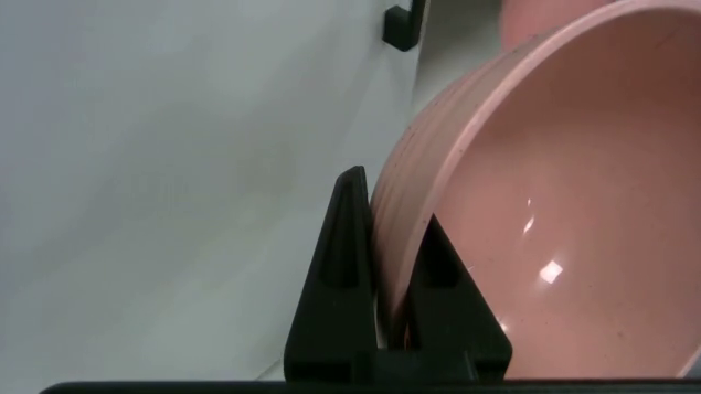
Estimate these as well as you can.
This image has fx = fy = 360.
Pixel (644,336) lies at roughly 148 mm from the camera.
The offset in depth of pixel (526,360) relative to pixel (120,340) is -94 mm.
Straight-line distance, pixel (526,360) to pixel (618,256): 61 mm.
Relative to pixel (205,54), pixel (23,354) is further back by 35 mm.
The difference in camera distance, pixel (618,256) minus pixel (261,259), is -154 mm.
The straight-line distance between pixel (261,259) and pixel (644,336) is 257 mm.
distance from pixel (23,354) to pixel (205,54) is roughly 195 mm
